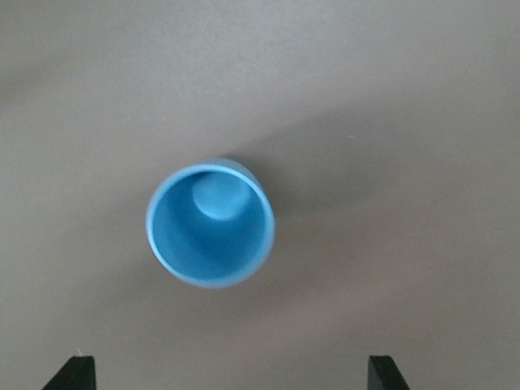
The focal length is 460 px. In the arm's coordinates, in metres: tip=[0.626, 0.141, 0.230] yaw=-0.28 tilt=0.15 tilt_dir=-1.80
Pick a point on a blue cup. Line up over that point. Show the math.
Blue cup: pixel (209, 224)
Spot straight below the gripper: (247, 197)
Offset right in the image ≈ -0.033 m
Offset up in the image ≈ -0.022 m
Image right, in the arm's axes = (cos(yaw), sin(yaw)) = (cos(-0.28), sin(-0.28)) = (0.961, -0.276)
Image up, in the arm's axes = (-sin(yaw), cos(yaw)) = (0.276, 0.961)
Move = offset right × image right + offset up × image up = -0.033 × (0.961, -0.276) + (-0.022) × (0.276, 0.961) = (-0.038, -0.012) m
New position = tip + move = (0.626, 0.141) + (-0.038, -0.012) = (0.588, 0.129) m
Distance to move = √((-0.038)² + (-0.012)²) = 0.040 m
Lined up to begin with (within 0.02 m)? 0.040 ≥ 0.02, so no
